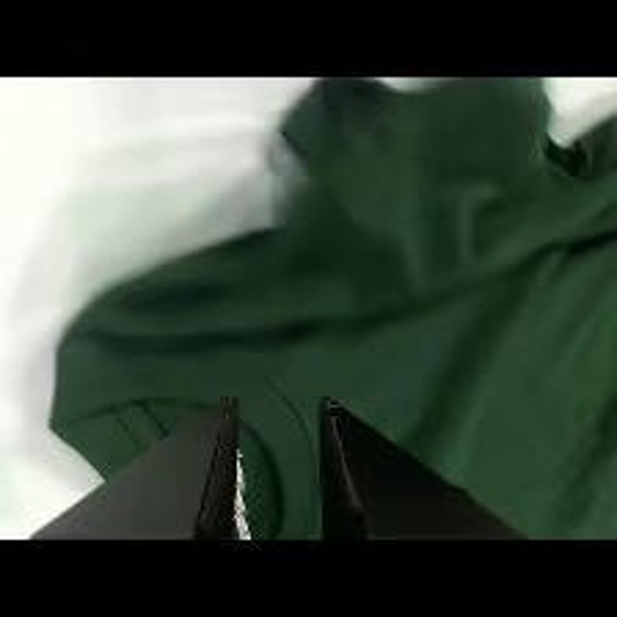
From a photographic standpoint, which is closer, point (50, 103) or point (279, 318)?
point (50, 103)

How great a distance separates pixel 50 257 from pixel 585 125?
29.7 cm

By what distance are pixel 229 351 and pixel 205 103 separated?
100 mm

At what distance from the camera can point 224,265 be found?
0.268 meters

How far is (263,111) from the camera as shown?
0.865 feet

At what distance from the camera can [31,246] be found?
0.751 ft

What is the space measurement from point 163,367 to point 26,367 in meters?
0.052

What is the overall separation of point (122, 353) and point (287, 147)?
0.352 feet

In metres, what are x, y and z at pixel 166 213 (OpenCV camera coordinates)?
(-0.046, -0.040, 0.252)

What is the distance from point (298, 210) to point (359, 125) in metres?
0.048

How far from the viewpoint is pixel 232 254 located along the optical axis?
269 mm

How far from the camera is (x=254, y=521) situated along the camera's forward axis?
0.302 metres

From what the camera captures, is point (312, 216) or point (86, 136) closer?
point (86, 136)

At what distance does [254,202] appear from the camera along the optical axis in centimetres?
27.1

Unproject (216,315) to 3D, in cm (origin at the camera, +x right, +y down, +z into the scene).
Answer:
(-2.9, -0.2, 27.1)

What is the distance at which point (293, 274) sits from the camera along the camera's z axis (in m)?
0.287

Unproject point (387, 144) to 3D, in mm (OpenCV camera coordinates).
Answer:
(45, -78, 297)

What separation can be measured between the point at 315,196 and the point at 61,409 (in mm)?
134

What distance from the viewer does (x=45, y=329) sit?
9.35 inches

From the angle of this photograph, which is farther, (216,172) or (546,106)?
(546,106)

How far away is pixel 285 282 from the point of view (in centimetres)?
28.5

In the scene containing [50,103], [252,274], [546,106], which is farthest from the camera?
[546,106]

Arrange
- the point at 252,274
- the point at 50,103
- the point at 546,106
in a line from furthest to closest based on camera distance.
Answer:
the point at 546,106 > the point at 252,274 > the point at 50,103
